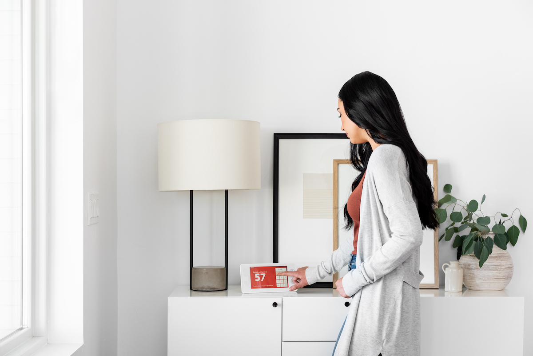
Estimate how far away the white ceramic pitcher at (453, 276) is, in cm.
173.2
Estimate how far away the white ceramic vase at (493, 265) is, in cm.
174.9
